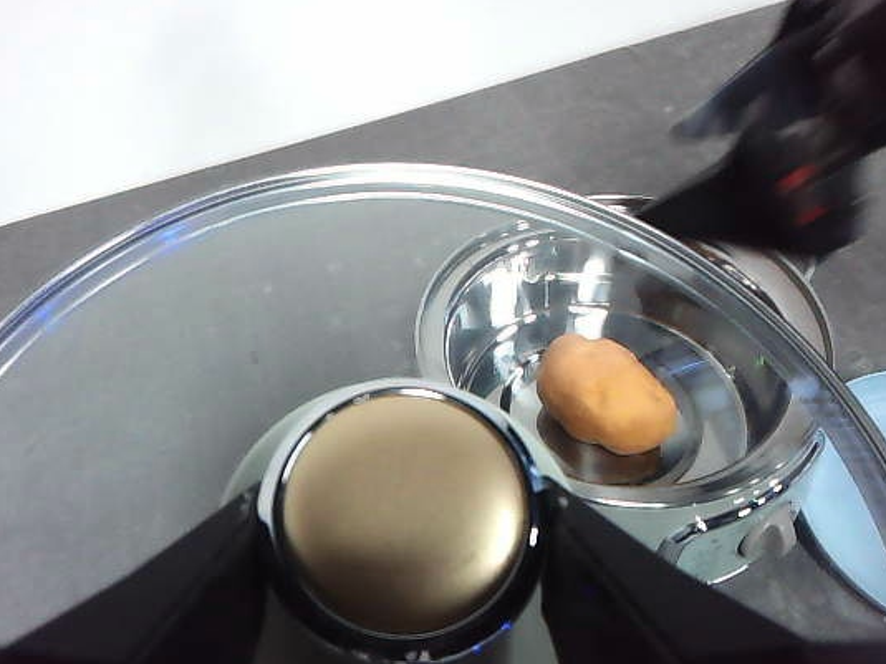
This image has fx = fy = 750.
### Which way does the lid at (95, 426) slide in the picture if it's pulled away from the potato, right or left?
left

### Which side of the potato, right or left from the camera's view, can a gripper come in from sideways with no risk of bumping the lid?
right

